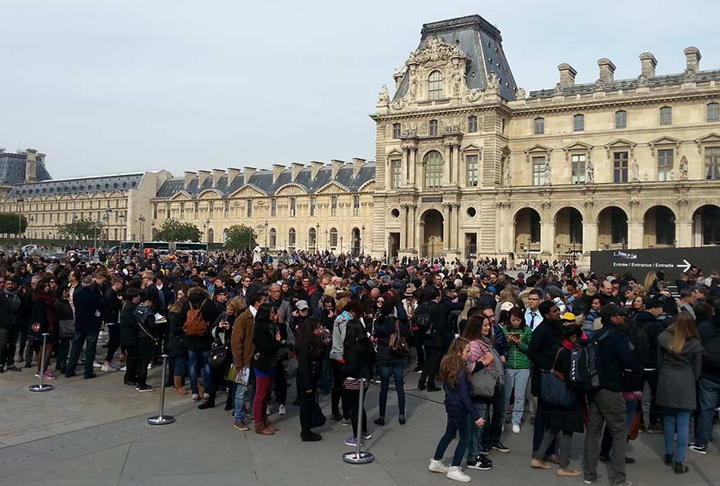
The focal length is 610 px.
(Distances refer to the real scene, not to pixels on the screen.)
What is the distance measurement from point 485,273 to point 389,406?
449 inches

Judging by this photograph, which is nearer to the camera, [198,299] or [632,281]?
[198,299]

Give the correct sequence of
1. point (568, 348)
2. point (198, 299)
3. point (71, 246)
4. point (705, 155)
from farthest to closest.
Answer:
point (71, 246) > point (705, 155) > point (198, 299) > point (568, 348)

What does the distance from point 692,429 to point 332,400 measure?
5.70 metres

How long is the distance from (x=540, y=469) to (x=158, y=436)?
5.24 metres

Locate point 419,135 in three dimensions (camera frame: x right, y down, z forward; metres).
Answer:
(5.59, -10.14, 57.24)

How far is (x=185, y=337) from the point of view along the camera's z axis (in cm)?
1093

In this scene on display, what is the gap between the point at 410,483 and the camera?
701 centimetres

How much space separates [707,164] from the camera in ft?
159

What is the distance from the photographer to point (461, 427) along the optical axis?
23.6 ft

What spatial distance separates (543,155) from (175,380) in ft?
162

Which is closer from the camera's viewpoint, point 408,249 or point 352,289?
point 352,289

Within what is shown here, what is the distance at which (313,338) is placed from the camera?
8.60 meters

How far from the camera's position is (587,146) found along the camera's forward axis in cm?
5303

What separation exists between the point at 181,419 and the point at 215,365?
97 centimetres

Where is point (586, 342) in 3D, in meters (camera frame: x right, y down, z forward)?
(2.75, 1.21, 7.31)

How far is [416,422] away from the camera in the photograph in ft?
31.4

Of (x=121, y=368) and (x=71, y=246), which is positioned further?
(x=71, y=246)

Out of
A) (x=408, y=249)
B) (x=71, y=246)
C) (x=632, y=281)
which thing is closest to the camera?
(x=632, y=281)

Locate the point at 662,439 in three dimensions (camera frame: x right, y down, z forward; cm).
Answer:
(444, 288, 880)

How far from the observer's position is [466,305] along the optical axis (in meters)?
11.1

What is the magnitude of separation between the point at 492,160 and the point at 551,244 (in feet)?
29.6

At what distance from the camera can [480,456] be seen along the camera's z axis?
7.66m
